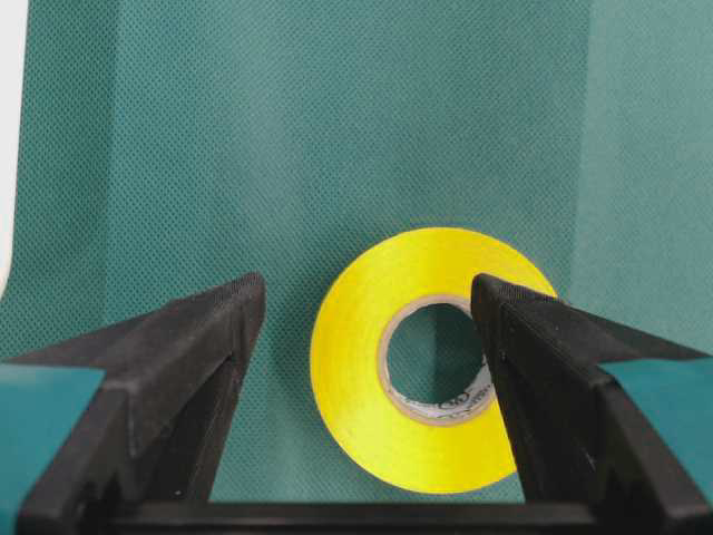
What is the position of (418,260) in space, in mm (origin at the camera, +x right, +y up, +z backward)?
(21, 1, -202)

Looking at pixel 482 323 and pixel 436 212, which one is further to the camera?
pixel 436 212

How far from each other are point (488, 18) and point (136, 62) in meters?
0.109

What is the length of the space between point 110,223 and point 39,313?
3.4 cm

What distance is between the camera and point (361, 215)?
217mm

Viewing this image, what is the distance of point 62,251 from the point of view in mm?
211

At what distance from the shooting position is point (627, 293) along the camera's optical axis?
0.227 metres

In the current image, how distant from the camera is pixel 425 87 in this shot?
0.219 m

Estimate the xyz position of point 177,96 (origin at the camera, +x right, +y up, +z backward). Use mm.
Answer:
(-50, 50, -213)

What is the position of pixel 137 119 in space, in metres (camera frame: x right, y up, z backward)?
(-0.062, 0.043, -0.212)

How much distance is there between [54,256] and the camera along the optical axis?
0.689ft

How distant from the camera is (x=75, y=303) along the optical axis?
21.1 cm

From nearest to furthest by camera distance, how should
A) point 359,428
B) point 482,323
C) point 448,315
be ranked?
point 482,323, point 359,428, point 448,315

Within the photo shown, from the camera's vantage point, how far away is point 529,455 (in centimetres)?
13.0

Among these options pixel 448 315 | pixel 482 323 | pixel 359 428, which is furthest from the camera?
pixel 448 315

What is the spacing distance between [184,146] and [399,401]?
99 mm

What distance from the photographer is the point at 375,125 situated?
0.218 meters

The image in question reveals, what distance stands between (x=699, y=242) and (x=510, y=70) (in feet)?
0.272

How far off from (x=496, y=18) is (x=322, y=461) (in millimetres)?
148

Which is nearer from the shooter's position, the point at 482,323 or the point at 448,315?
the point at 482,323

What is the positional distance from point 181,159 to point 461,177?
0.282ft

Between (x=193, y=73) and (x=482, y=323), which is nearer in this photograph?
(x=482, y=323)

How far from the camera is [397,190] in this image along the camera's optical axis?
0.717ft
